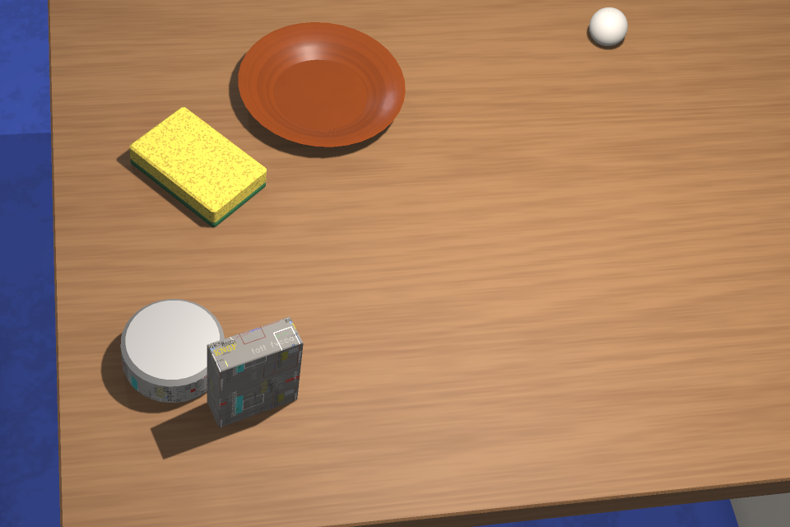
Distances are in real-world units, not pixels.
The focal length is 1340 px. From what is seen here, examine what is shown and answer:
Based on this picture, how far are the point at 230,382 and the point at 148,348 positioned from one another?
3.57 inches

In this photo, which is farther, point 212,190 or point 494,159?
point 494,159

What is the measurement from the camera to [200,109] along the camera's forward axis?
1.301 meters

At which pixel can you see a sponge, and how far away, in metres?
(198, 166), 1.228 metres

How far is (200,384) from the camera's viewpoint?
110.2 centimetres

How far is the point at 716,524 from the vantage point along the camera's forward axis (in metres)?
1.887

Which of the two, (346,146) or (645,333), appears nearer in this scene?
(645,333)

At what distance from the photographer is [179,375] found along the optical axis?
1091 mm

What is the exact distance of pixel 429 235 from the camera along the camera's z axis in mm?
1245

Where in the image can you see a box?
[253,371]

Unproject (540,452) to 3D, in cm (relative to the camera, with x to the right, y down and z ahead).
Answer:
(12.2, 15.8, 112.7)

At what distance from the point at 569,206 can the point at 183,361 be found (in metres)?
0.409

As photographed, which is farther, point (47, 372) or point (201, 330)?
point (47, 372)

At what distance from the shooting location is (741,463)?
1143mm

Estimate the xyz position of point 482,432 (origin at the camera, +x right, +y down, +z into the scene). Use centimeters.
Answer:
(7.4, 14.2, 113.2)

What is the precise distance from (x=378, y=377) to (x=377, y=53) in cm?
36.4

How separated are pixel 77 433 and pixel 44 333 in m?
0.889

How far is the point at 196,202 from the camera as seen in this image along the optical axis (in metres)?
1.211

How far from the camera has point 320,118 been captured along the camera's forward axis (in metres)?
1.307
